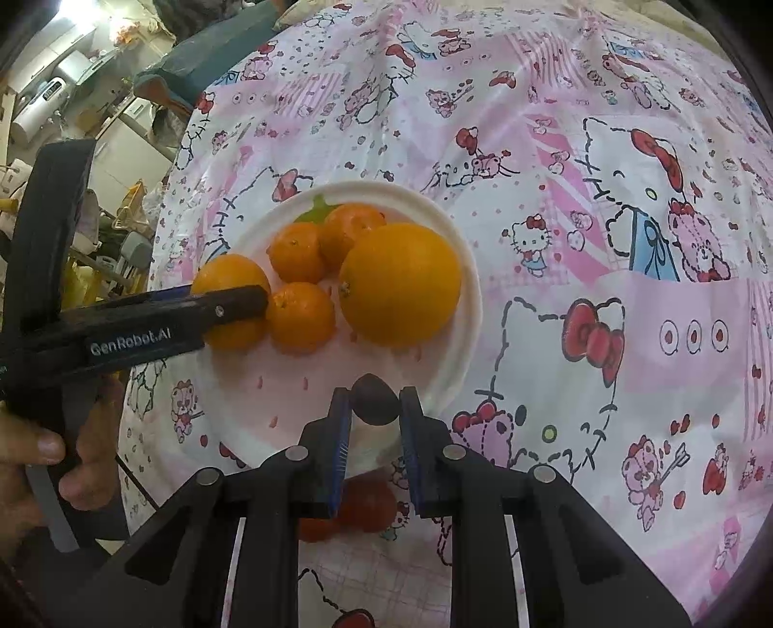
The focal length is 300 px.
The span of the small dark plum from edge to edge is 2.4cm.
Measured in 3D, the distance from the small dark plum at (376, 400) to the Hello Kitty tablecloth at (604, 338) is 10.8cm.
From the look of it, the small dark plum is 12.2cm from the camera.
